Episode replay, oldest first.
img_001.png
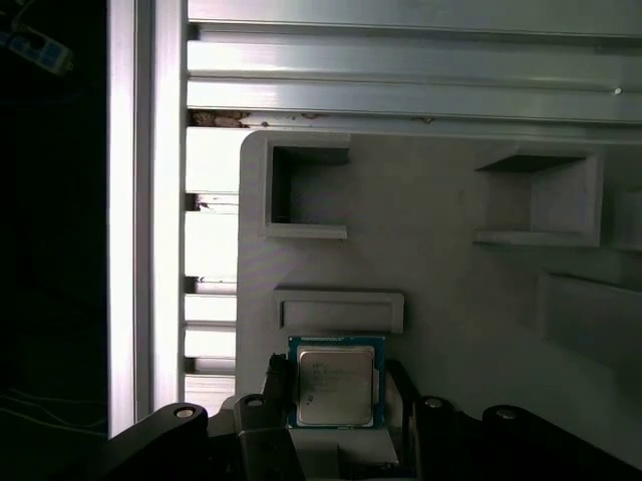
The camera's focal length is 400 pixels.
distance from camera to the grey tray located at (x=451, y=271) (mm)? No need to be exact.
185 mm
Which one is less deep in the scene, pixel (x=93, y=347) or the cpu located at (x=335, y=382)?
the cpu located at (x=335, y=382)
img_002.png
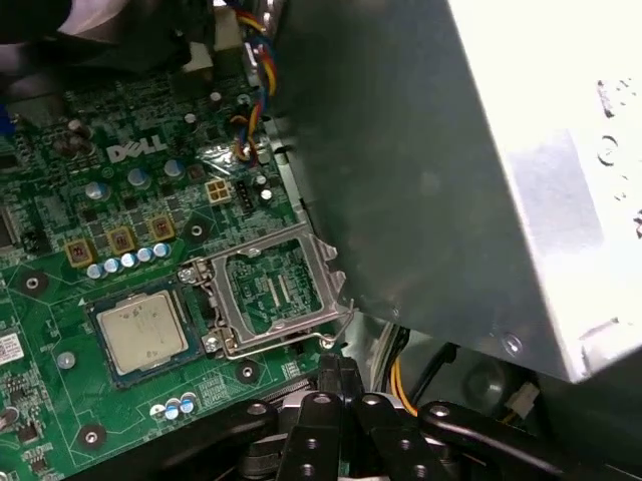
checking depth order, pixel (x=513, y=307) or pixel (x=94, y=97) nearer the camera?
pixel (x=513, y=307)
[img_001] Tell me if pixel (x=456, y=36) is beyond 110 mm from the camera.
yes
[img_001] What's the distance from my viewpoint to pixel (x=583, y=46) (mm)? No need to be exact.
187 mm
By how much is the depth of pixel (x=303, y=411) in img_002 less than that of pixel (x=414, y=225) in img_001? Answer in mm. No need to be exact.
79 mm
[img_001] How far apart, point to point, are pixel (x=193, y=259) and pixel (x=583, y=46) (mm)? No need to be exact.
212 mm
